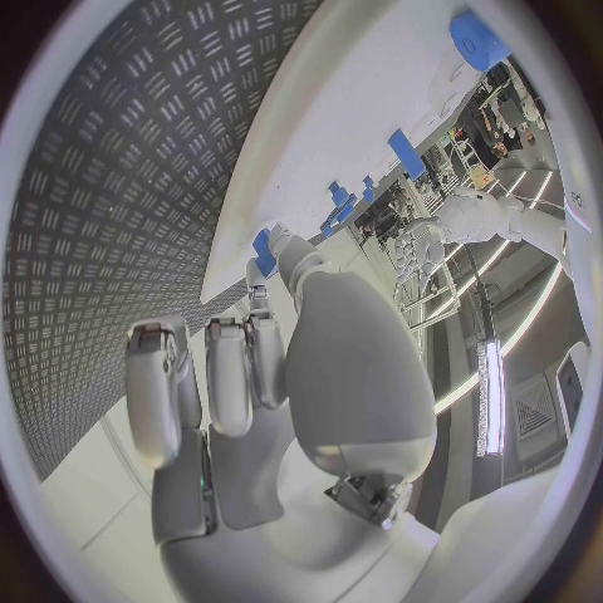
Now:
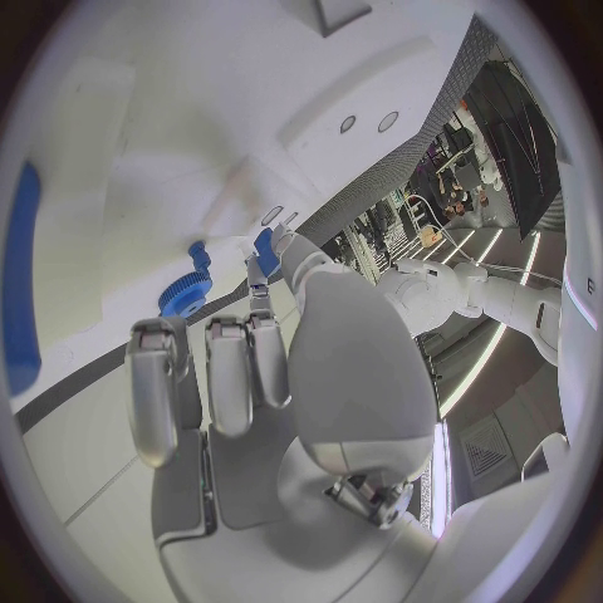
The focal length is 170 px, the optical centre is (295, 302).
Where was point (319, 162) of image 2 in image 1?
[415, 137]
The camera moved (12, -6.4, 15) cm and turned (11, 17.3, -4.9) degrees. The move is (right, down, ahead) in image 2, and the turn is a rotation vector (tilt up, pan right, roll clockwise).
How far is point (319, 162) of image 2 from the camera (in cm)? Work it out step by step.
Same point in image 1: (415, 137)
Lens distortion: too large to triangulate
Depth ≈ 11.5 cm
